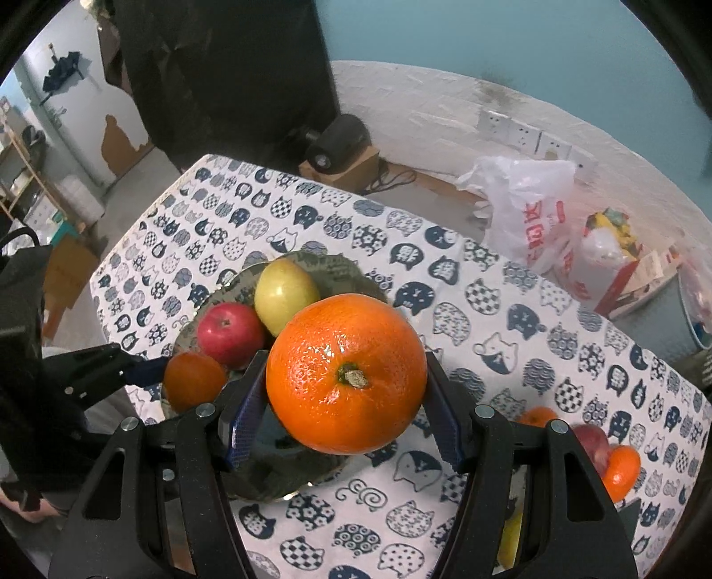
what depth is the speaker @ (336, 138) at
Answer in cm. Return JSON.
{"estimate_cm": 76}
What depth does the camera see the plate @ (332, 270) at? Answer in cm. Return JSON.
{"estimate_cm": 26}
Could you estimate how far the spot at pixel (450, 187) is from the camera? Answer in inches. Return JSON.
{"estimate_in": 32}
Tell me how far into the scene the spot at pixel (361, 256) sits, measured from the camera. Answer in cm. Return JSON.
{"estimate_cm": 32}
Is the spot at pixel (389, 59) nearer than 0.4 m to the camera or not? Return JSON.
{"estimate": false}
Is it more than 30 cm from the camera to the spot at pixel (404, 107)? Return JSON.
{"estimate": true}
